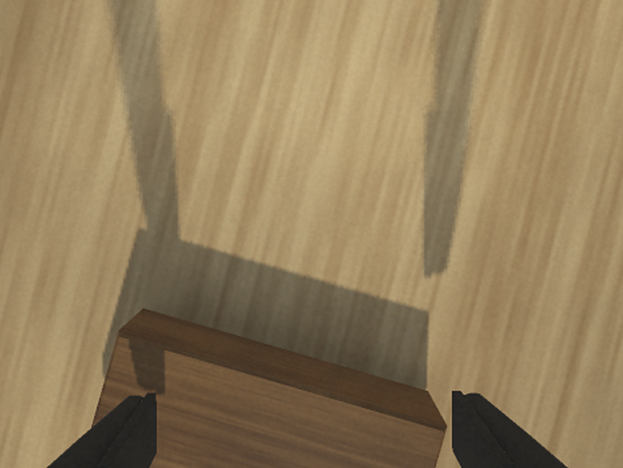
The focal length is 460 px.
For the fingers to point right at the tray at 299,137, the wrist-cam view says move up.
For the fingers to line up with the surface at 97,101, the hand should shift 0.05 m left.
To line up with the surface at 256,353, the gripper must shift left.
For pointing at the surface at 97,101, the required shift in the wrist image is up.
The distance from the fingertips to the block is 0.01 m.
